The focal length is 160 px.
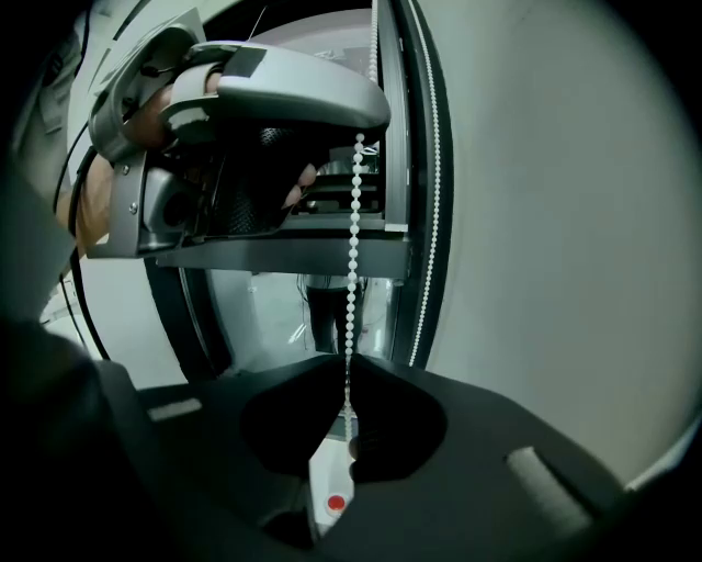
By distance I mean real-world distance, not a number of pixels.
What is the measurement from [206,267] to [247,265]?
129mm

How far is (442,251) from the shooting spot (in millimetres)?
198

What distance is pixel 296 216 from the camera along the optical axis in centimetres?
25.6

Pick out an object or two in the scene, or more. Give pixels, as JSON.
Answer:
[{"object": "chain", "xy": [353, 254]}]

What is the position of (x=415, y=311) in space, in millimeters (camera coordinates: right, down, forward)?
(91, 49, 232)

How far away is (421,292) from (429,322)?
49 mm

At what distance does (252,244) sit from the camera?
0.277 metres

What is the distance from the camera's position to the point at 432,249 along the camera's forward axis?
0.653 ft

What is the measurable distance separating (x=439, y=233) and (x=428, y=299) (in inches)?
3.54

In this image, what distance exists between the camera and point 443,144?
159mm

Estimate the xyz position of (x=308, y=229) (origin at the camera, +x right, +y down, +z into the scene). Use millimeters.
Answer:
(-70, -76, 253)

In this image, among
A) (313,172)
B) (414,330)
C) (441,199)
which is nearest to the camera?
(313,172)

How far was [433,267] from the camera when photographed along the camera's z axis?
0.673 feet

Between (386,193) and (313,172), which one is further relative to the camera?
(386,193)

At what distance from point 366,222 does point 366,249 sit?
0.144 feet

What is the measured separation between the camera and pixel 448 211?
183 millimetres

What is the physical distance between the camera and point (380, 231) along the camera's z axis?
258 mm

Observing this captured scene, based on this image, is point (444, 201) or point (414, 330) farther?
point (414, 330)
